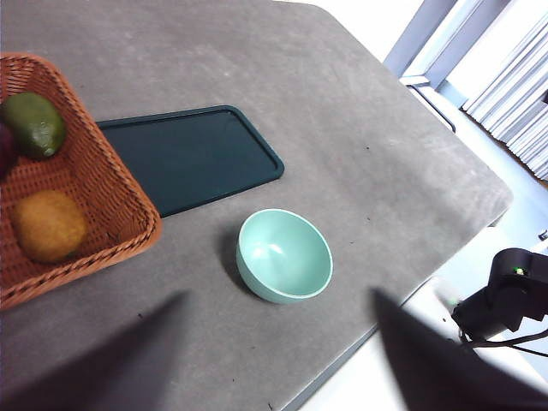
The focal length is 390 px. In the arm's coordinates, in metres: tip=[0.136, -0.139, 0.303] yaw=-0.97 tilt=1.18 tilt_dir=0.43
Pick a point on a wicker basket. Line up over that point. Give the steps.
Wicker basket: pixel (86, 170)
Where the gripper would land: below the image
Error right in the image ≈ -0.138 m
Error up in the image ≈ 0.267 m
Image right, in the arm's axes = (cos(yaw), sin(yaw)) = (cos(-0.97), sin(-0.97)) = (0.565, -0.825)
Image up, in the arm's axes = (-sin(yaw), cos(yaw)) = (0.825, 0.565)
Move = error right × image right + error up × image up = -0.138 × (0.565, -0.825) + 0.267 × (0.825, 0.565) = (0.142, 0.265) m
New position = tip + move = (0.136, -0.139) + (0.142, 0.265) = (0.278, 0.126) m
Length of the move = √(0.142² + 0.265²) = 0.301 m
Lined up already (within 0.02 m)? 0.301 ≥ 0.02, so no
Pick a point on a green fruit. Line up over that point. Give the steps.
Green fruit: pixel (35, 123)
Where the gripper would land: below the image
Error right in the image ≈ -0.194 m
Error up in the image ≈ 0.282 m
Image right, in the arm's axes = (cos(yaw), sin(yaw)) = (cos(-0.97), sin(-0.97)) = (0.565, -0.825)
Image up, in the arm's axes = (-sin(yaw), cos(yaw)) = (0.825, 0.565)
Move = error right × image right + error up × image up = -0.194 × (0.565, -0.825) + 0.282 × (0.825, 0.565) = (0.123, 0.319) m
New position = tip + move = (0.136, -0.139) + (0.123, 0.319) = (0.259, 0.180) m
Length of the move = √(0.123² + 0.319²) = 0.342 m
Lined up already (within 0.02 m)? 0.342 ≥ 0.02, so no
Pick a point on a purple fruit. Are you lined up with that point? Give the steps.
Purple fruit: pixel (8, 151)
Where the gripper would land: below the image
Error right in the image ≈ -0.203 m
Error up in the image ≈ 0.242 m
Image right, in the arm's axes = (cos(yaw), sin(yaw)) = (cos(-0.97), sin(-0.97)) = (0.565, -0.825)
Image up, in the arm's axes = (-sin(yaw), cos(yaw)) = (0.825, 0.565)
Move = error right × image right + error up × image up = -0.203 × (0.565, -0.825) + 0.242 × (0.825, 0.565) = (0.085, 0.304) m
New position = tip + move = (0.136, -0.139) + (0.085, 0.304) = (0.221, 0.165) m
Length of the move = √(0.085² + 0.304²) = 0.316 m
Lined up (within 0.02 m)? 0.316 ≥ 0.02, so no
